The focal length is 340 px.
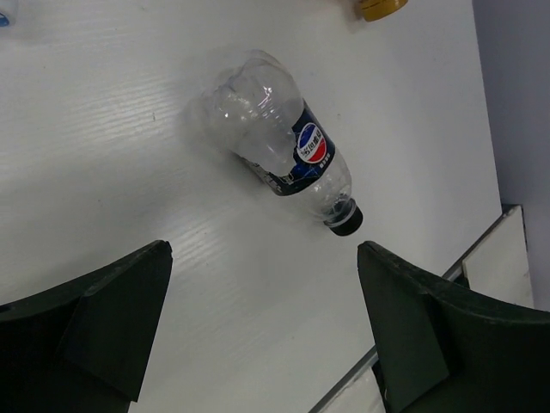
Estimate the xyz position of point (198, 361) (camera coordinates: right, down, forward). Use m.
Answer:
(-0.057, 0.109, 0.242)

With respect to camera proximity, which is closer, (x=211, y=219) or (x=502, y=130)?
(x=211, y=219)

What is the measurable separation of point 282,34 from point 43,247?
8.85 inches

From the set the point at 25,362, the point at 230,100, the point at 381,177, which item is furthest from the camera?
the point at 381,177

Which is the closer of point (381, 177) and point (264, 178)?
point (264, 178)

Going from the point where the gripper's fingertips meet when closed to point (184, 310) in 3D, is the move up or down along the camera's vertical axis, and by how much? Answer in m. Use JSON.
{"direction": "down", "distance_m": 0.053}

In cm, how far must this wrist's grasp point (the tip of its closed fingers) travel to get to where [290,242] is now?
13.5

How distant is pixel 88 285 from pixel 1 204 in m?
0.12

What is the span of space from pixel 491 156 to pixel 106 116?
0.51 metres

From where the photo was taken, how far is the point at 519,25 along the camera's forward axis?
0.46 metres

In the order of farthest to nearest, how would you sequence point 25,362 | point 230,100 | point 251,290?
point 251,290, point 230,100, point 25,362

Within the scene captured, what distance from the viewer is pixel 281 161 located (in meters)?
0.22

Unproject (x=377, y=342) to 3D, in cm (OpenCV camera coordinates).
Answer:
(3.7, 4.9, 12.5)

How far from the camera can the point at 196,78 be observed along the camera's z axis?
0.751ft

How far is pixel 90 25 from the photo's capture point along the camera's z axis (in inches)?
7.54

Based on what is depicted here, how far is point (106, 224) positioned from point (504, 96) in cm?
57.0

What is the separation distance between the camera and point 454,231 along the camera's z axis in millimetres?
439

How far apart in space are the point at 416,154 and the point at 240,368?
290mm

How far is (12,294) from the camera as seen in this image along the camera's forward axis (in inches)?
7.00

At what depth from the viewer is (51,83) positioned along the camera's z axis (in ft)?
0.60

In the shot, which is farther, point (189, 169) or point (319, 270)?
point (319, 270)

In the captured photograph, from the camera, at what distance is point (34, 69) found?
7.00 inches

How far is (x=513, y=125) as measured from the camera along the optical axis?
0.51 m

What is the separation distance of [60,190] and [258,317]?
0.544 feet

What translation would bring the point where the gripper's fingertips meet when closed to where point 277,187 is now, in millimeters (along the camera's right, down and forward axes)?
(6, -33, 85)

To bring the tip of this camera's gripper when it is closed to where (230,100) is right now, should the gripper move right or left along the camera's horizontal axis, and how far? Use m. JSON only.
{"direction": "left", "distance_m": 0.022}

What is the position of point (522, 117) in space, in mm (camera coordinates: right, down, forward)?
(367, -141, 499)
